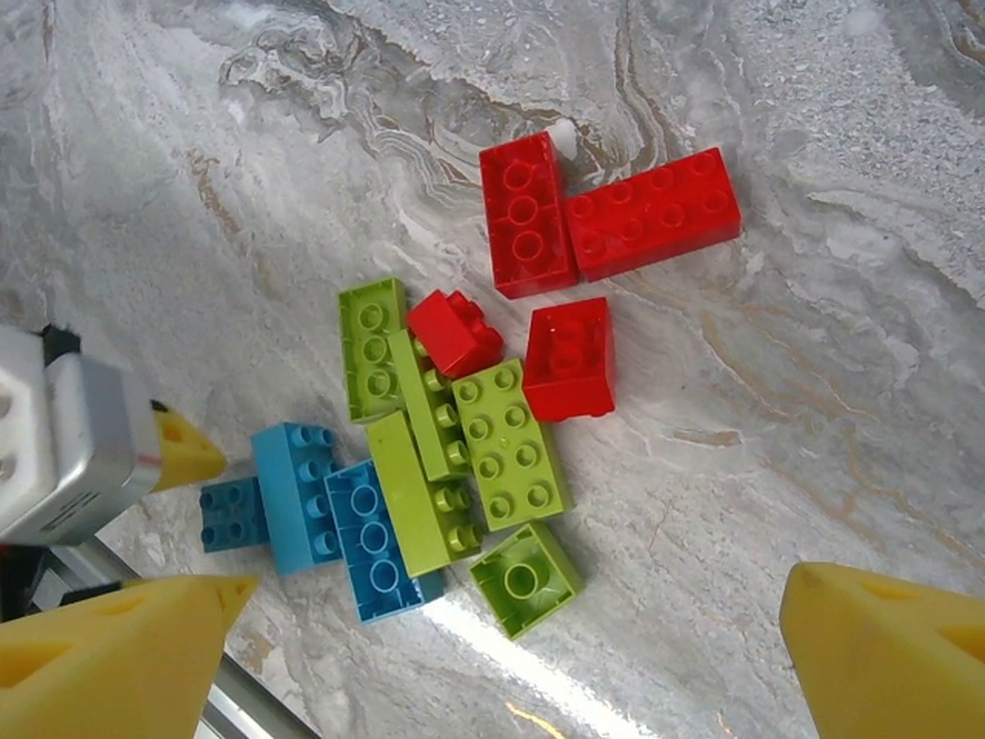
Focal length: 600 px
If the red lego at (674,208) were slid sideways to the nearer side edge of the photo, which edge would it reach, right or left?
right
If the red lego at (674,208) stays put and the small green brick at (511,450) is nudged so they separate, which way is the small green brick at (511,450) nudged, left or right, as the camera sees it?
left
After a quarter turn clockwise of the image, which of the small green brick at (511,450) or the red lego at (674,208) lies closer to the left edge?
the small green brick
